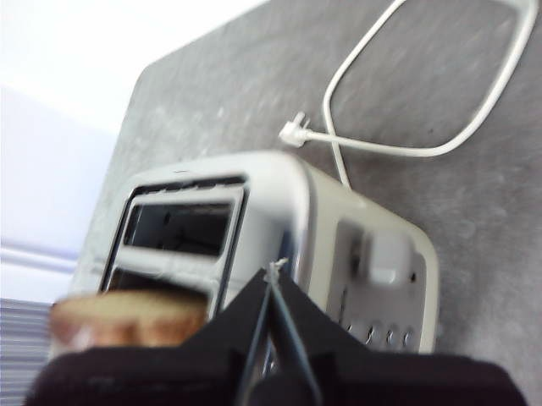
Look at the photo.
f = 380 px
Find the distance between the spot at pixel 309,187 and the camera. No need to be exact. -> 0.20 meters
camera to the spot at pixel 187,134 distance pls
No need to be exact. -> 0.71 meters
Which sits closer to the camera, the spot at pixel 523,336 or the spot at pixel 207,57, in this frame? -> the spot at pixel 523,336
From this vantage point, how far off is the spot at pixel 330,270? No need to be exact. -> 0.20 meters
